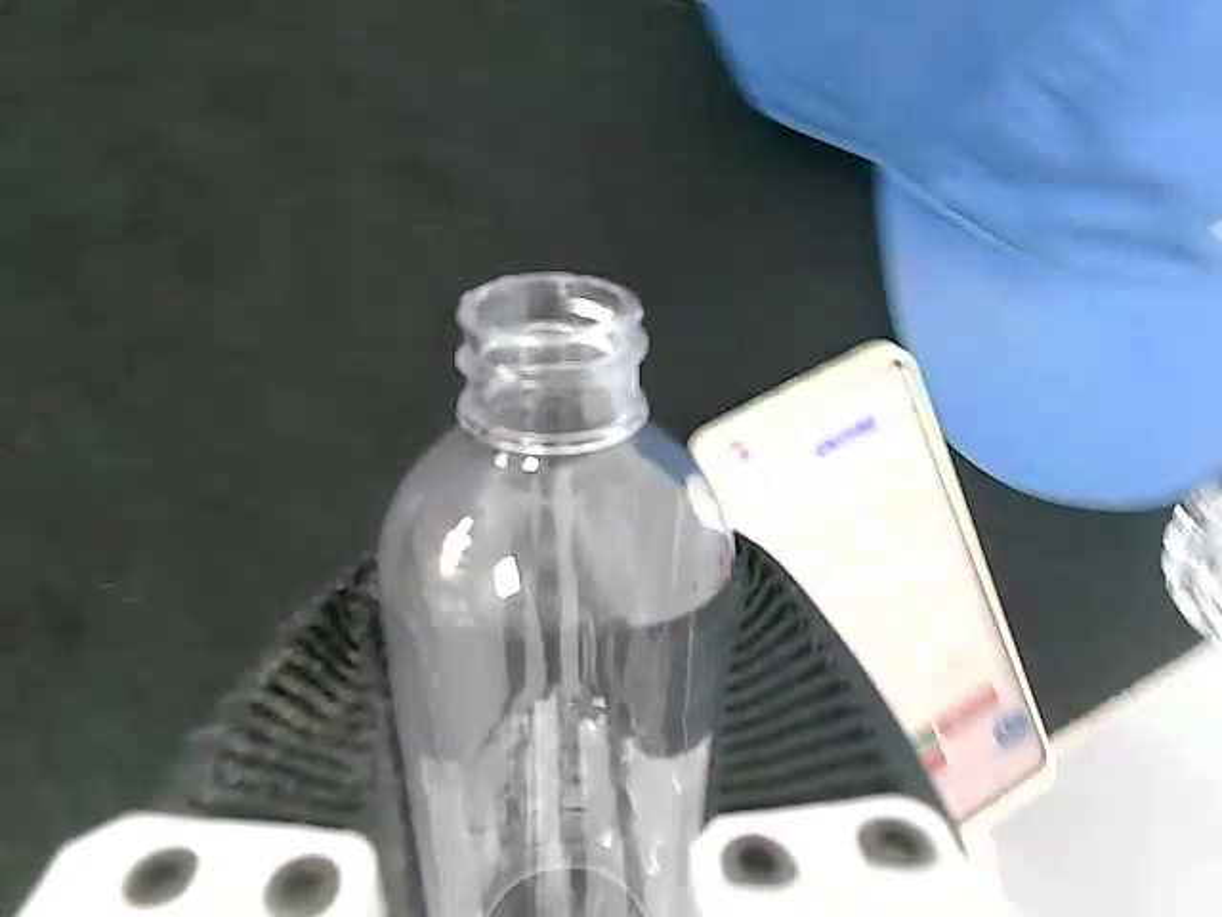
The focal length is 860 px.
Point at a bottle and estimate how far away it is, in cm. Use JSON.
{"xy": [1194, 530], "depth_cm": 29.5}
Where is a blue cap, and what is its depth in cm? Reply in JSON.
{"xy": [1100, 367], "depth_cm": 28.1}
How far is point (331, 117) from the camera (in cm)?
21.9
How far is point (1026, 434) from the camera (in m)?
0.277
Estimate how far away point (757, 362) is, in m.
0.252
